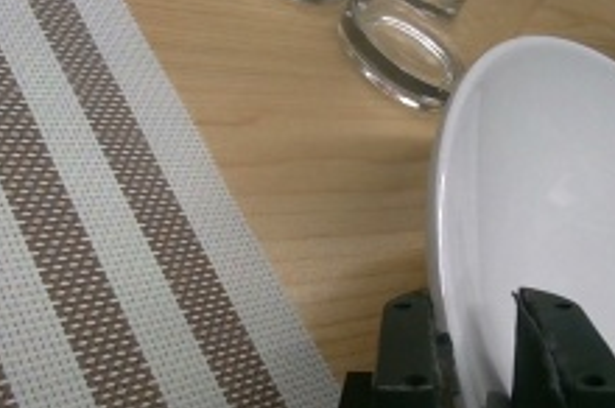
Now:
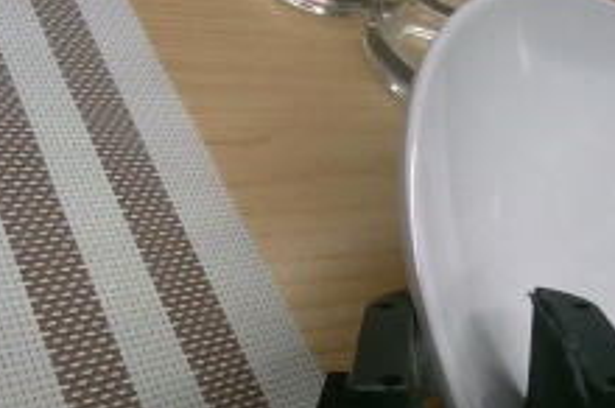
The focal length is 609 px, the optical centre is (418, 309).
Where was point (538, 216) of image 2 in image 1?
[511, 203]
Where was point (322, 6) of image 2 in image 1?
out of view
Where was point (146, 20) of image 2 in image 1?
out of view
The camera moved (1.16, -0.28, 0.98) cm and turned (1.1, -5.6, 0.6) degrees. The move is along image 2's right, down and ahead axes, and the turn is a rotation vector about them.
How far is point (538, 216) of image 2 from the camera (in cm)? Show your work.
In image 1: (511, 203)
Lens distortion: small
Without the rotation = (511, 203) rotated by (-1.1, 5.6, -0.6) degrees = (572, 212)
Shift in x = 572 - 538 = 34 px
Pixels from centre = 572 - 418 = 154 px
Depth = (focal length * move right - pixels from centre * move ahead) / shift = (609 * 1.16 - 154 * 0.98) / 34 = (706.44 - 150.92) / 34 = 555.52 / 34 = 16.3 cm
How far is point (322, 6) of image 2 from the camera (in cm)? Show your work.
In image 1: out of view, so can't triangulate
Depth by eye: about 21.7 cm
